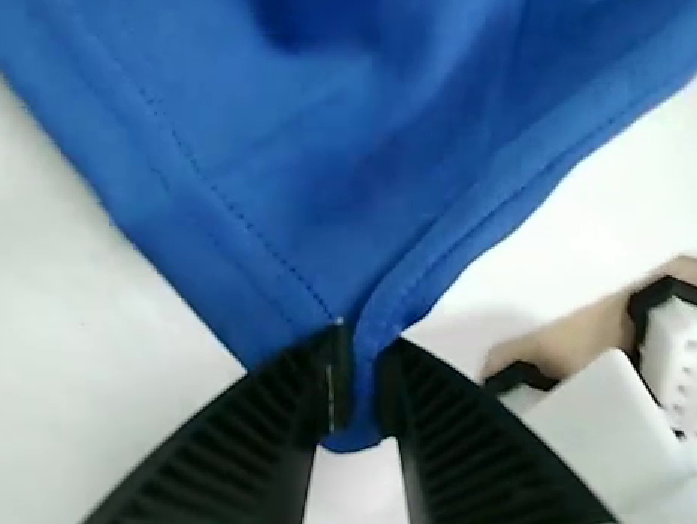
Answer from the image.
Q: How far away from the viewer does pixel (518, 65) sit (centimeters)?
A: 16.1 cm
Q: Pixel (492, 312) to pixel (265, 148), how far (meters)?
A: 0.089 m
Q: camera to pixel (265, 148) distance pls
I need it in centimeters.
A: 16.5 cm
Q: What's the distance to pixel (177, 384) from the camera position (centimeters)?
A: 21.5 cm
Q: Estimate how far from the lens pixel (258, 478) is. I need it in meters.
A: 0.093 m
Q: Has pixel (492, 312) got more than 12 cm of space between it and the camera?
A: yep
